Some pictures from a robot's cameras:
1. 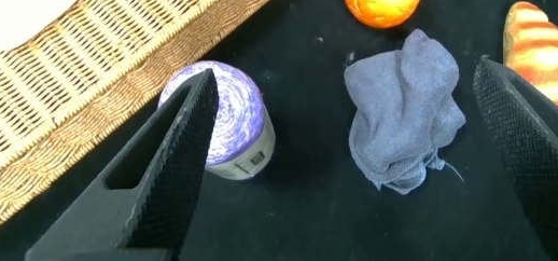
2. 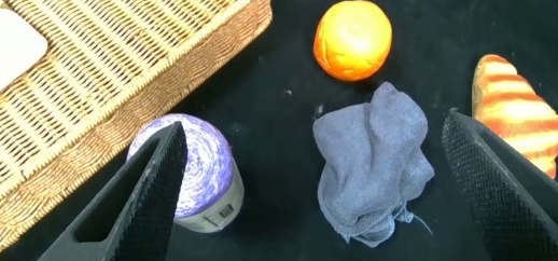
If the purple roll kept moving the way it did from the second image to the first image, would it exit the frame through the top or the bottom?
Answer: The top
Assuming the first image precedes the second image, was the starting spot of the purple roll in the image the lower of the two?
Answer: No
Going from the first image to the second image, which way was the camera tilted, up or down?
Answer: Up
